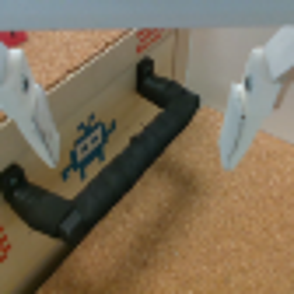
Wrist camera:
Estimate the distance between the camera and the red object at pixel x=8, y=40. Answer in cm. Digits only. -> 32.6
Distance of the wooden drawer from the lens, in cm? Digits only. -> 36.6
